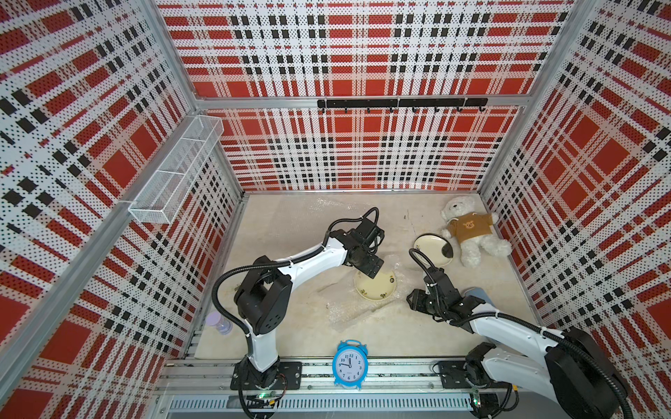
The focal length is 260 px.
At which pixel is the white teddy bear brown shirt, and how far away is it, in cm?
(474, 231), 99.8 cm
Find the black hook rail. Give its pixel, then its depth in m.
(368, 103), 0.893 m
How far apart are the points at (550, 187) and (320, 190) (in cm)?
92.4
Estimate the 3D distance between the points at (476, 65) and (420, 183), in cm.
54.5
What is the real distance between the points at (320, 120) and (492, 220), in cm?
77.0
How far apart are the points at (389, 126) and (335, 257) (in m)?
0.65
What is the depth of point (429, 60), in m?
0.82
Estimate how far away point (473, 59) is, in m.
0.82
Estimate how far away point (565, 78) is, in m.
0.80
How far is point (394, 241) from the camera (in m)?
1.05
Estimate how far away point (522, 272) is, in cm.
99.7
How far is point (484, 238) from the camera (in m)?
0.97
